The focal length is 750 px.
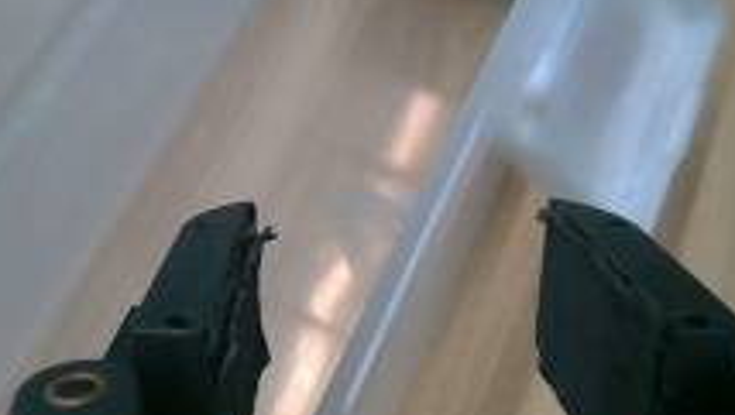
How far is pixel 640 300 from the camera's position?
0.262ft

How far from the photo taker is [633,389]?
0.261ft

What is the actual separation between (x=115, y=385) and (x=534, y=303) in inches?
6.55

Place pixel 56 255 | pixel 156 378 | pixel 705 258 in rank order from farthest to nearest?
pixel 56 255, pixel 705 258, pixel 156 378

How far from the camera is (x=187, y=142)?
0.833 ft

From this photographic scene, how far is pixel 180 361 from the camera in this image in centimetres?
7.3

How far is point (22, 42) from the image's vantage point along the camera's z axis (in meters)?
0.281

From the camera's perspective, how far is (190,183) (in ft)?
0.811

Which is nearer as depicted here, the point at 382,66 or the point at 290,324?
the point at 290,324

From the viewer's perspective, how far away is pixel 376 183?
240mm

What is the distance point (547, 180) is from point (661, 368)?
0.083 m

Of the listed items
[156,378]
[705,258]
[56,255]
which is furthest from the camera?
[56,255]

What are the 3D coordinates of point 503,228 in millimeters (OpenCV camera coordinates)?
(41, 6, 230)

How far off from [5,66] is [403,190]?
0.162m

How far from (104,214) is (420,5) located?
132mm

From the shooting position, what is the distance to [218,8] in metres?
0.277

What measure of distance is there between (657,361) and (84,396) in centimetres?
5.6

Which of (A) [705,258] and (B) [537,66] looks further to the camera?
(A) [705,258]

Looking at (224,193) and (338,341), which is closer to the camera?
(338,341)

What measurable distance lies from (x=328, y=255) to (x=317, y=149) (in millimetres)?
38

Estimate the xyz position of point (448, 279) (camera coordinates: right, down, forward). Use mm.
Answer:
(24, 22, 224)

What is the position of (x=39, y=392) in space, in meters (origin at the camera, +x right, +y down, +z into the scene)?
(-0.031, 0.017, 0.068)

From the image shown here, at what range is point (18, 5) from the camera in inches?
11.39
